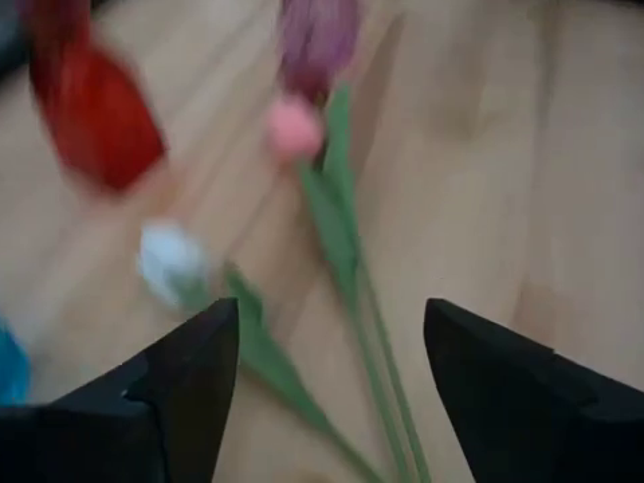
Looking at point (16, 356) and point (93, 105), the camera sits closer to point (16, 356).
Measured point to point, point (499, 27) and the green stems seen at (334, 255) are 0.30 metres apart.
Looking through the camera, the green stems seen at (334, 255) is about 0.26 metres away.
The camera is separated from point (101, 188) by 0.27 metres.
